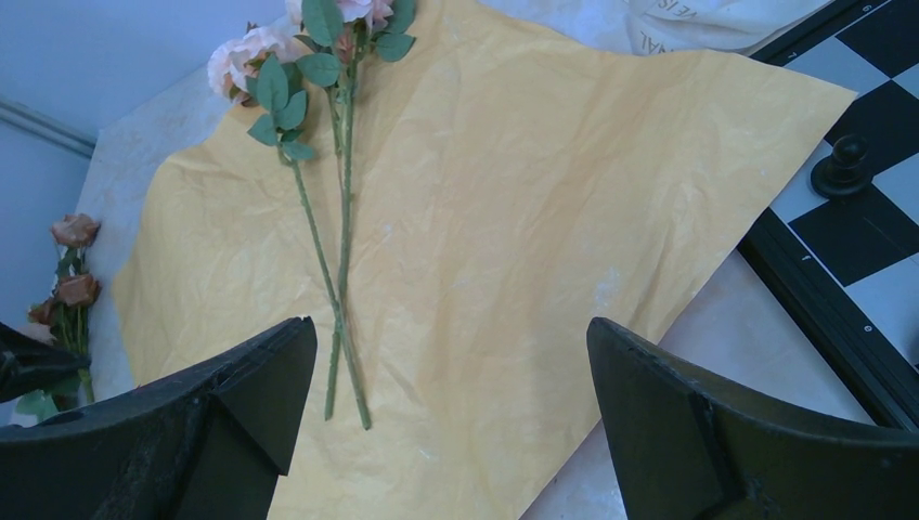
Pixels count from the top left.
> If someone wants the gripper to back off from the black pawn, which way, left or right, should they move it in the camera's view?
left
> From the camera's view, does the black pawn add to the count of things on the gripper's right side?
yes
